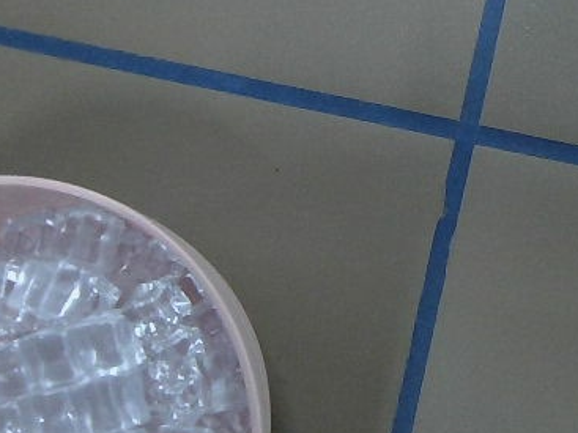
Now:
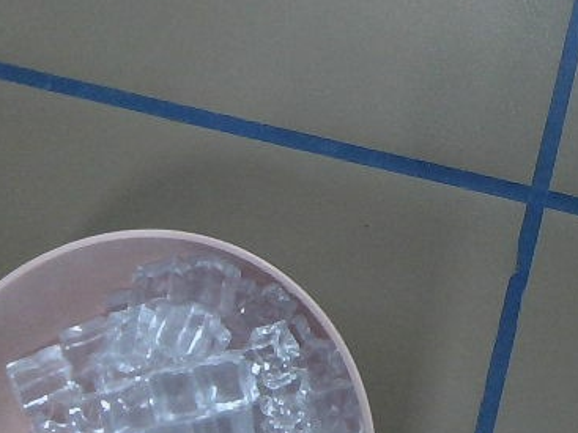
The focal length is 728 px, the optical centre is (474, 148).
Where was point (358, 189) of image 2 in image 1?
[266, 129]
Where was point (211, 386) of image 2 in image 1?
[90, 350]
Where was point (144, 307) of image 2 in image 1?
[10, 264]
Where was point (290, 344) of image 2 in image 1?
[179, 300]
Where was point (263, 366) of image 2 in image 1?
[149, 326]
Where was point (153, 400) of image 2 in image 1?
[25, 367]
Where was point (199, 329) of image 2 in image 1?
[75, 287]
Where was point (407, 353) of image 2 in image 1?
[324, 307]
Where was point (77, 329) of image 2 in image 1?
out of view
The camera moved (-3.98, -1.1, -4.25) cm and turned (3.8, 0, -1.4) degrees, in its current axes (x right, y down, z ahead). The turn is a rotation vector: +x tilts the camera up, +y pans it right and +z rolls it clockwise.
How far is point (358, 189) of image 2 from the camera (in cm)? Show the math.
In image 1: (266, 129)
Lens distortion: small
Corrected for the turn = (266, 129) rotated by (-3.8, 0, 1.4) degrees = (266, 172)
Shift in x = 266 - 358 = -92 px
Pixels from centre = 266 - 474 = -208 px
Depth = (focal length * move right - pixels from centre * move ahead) / shift = (728 * (-3.98) - (-208) * (-4.25)) / (-92) = (-2897.44 - 884) / (-92) = -3781.44 / (-92) = 41.1 cm
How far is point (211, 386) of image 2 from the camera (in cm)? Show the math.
In image 1: (90, 350)
Lens distortion: small
Corrected for the turn = (90, 350) rotated by (-3.8, 0, 1.4) degrees = (77, 393)
Shift in x = 77 - 211 = -134 px
Pixels from centre = 77 - 474 = -397 px
Depth = (focal length * move right - pixels from centre * move ahead) / shift = (728 * (-3.98) - (-397) * (-4.25)) / (-134) = (-2897.44 - 1687.25) / (-134) = -4584.69 / (-134) = 34.2 cm
